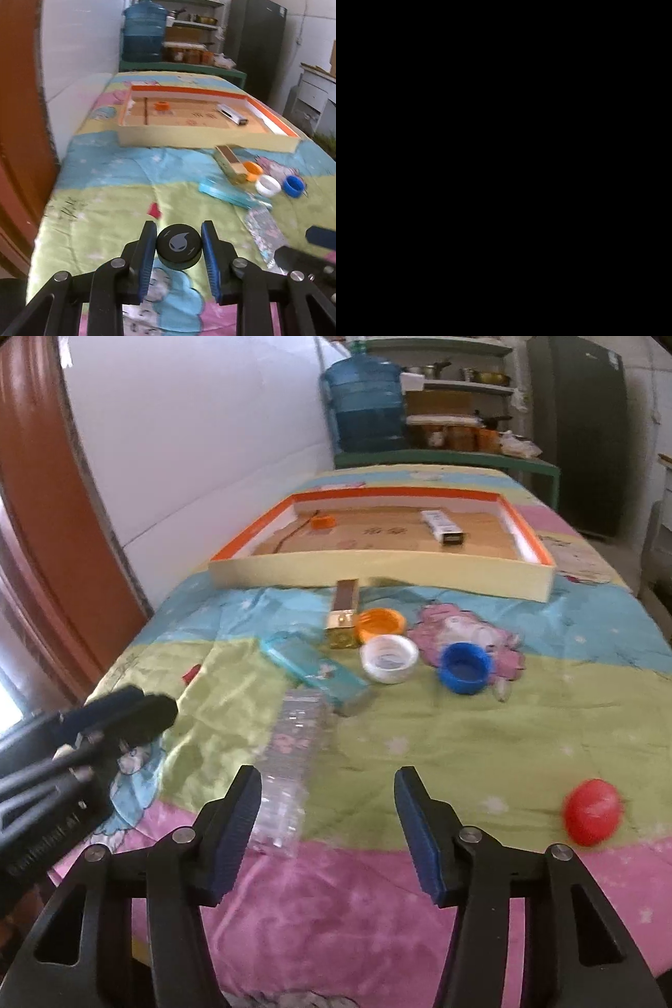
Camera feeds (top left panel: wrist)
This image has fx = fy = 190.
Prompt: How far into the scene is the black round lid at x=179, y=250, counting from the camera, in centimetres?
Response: 10.2 cm

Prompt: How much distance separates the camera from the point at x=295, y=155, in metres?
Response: 0.289 m

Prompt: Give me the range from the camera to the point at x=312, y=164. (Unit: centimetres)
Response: 27.4 cm

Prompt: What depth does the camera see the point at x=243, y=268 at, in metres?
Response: 0.067 m

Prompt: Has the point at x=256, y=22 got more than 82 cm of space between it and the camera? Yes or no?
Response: Yes

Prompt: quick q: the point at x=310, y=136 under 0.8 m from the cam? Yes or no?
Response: No

